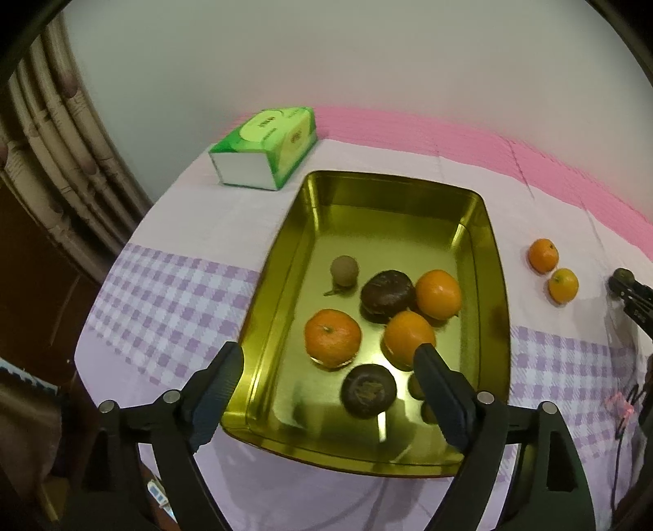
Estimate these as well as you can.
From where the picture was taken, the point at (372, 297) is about 18.1 cm away.
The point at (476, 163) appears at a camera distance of 30.3 cm.
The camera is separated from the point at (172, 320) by 21.1 cm.
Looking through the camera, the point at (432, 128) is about 35.7 cm away.
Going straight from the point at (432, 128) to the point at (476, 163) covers 11.2 cm.
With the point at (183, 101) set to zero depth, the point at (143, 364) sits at -25.9 cm.
